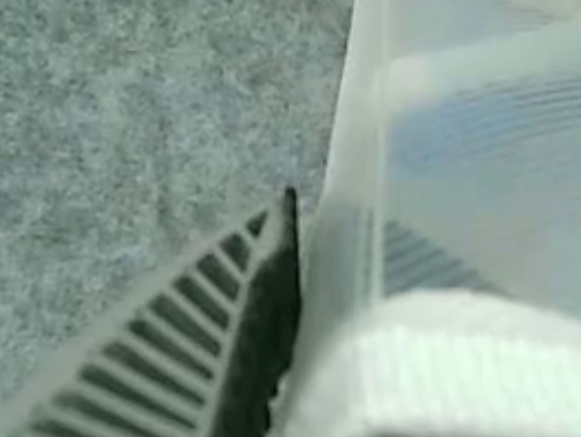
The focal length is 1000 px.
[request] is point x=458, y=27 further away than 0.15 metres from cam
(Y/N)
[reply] Y
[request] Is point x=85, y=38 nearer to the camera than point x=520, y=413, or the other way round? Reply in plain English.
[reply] Of the two, point x=520, y=413 and point x=85, y=38, the one nearest the camera is point x=520, y=413.
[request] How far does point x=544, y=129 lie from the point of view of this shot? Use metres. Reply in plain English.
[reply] Point x=544, y=129 lies at roughly 0.256 metres from the camera.
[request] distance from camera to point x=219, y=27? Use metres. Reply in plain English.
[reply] Measured from the camera, point x=219, y=27 is 0.261 metres away.
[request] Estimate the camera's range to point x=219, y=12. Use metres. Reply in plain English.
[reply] The distance from the camera to point x=219, y=12 is 0.260 metres.
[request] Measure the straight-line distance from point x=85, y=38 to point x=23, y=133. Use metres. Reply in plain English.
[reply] The actual distance between point x=85, y=38 and point x=23, y=133 is close to 0.028 metres.
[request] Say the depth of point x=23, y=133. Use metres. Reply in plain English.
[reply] The estimated depth of point x=23, y=133 from the camera is 0.258 metres.
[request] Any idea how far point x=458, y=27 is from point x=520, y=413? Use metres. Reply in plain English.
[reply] Taking depth into account, point x=458, y=27 and point x=520, y=413 are 0.181 metres apart.
